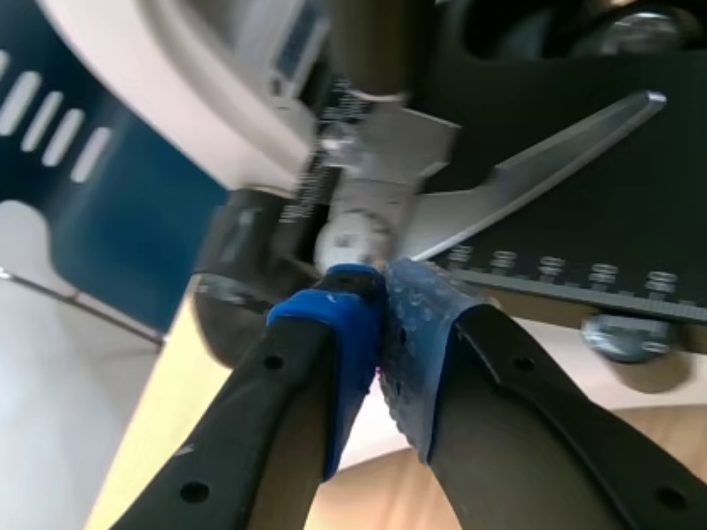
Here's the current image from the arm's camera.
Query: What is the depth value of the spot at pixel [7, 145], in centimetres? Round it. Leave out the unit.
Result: 104
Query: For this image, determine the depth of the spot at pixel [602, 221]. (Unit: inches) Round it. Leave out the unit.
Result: 5
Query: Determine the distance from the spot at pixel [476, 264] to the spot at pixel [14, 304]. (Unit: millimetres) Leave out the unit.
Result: 1082
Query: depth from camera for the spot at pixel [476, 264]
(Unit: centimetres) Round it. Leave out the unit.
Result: 14
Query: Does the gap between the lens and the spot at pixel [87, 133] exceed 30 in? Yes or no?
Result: yes
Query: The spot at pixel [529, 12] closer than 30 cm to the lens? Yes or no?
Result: yes
